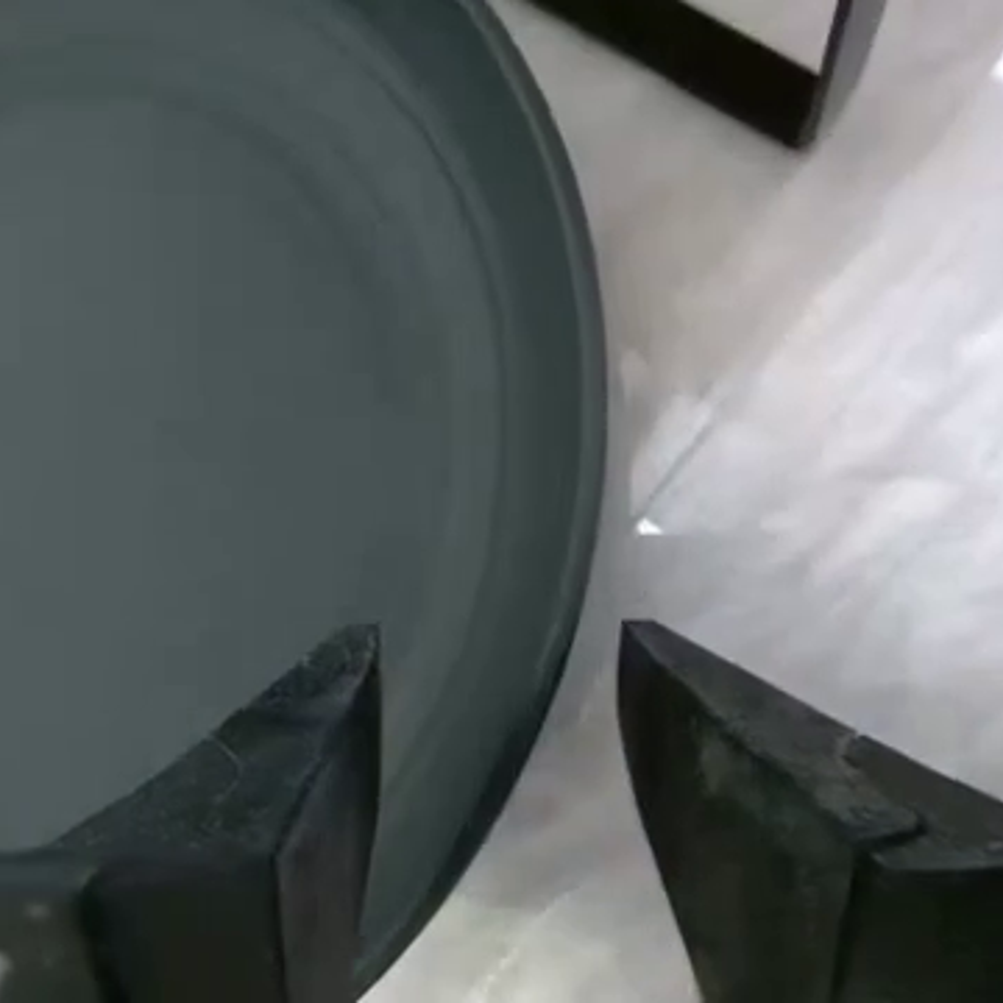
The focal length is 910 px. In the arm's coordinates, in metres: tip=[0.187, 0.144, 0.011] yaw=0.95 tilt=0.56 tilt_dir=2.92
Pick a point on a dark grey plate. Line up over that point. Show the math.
Dark grey plate: pixel (71, 374)
Spot straight below the gripper: (534, 666)
Gap right in the picture ≈ -0.084 m
Gap up in the picture ≈ 0.052 m
Picture right, in the arm's axes = (cos(yaw), sin(yaw)) = (cos(0.95), sin(0.95)) = (0.582, 0.813)
Picture up, in the arm's axes = (-sin(yaw), cos(yaw)) = (-0.813, 0.582)
Move = gap right × picture right + gap up × picture up = -0.084 × (0.582, 0.813) + 0.052 × (-0.813, 0.582) = (-0.091, -0.038) m
Goal = tip + move = (0.187, 0.144) + (-0.091, -0.038) = (0.096, 0.106) m
Distance to move = √((-0.091)² + (-0.038)²) = 0.099 m
Lined up to begin with (within 0.02 m)? 0.099 ≥ 0.02, so no
